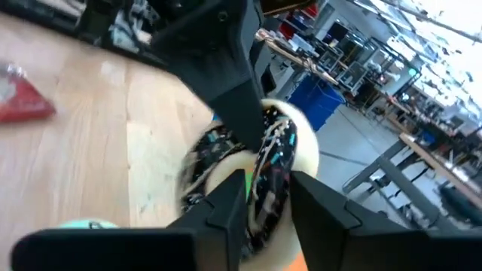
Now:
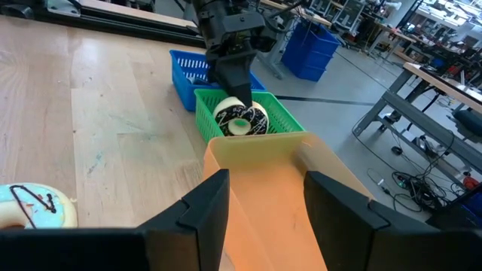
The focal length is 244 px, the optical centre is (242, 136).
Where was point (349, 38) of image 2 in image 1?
[349, 96]
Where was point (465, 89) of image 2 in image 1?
[451, 168]
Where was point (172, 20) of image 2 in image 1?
hidden
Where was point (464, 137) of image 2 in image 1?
[447, 213]
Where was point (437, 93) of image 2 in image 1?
[426, 167]
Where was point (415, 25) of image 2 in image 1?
[409, 97]
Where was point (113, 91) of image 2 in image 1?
[161, 130]
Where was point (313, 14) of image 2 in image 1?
[323, 71]
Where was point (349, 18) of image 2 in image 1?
[352, 79]
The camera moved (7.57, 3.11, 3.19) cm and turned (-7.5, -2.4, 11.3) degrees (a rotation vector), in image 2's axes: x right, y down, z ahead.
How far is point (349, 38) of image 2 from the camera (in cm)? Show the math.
In image 1: (349, 96)
Lens distortion: small
Without the rotation = (349, 96) rotated by (7.5, 2.4, -11.3) degrees = (352, 39)
Parallax in x = 352 − 349 = 3 px, too small to triangulate
Estimated depth ≈ 554.9 cm
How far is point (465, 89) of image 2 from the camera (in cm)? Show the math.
In image 1: (451, 168)
Lens distortion: small
Without the rotation = (451, 168) rotated by (7.5, 2.4, -11.3) degrees = (469, 93)
Parallax in x = 469 − 465 = 4 px, too small to triangulate
Estimated depth ≈ 207.2 cm
